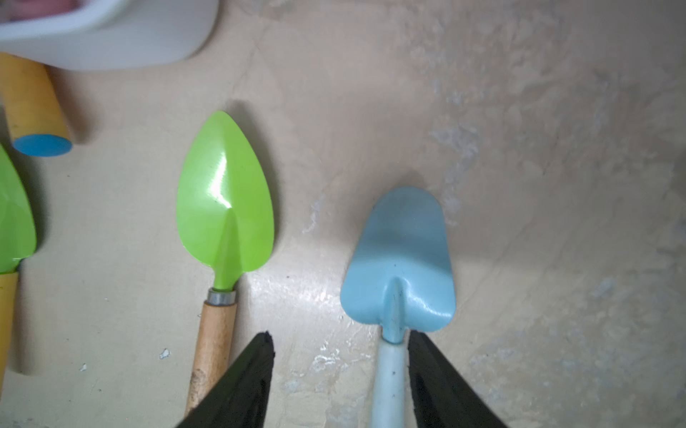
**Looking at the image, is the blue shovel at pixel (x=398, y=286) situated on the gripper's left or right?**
Right

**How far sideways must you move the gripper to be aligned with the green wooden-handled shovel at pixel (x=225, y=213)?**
Left 8.3 cm

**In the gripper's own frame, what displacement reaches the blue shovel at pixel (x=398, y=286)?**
Right 3.7 cm / down 2.0 cm / forward 5.6 cm

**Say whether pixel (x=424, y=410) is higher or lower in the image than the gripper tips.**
Lower

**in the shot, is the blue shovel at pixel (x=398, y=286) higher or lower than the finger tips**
Higher

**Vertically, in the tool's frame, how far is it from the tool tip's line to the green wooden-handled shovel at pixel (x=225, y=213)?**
Up 0.9 cm

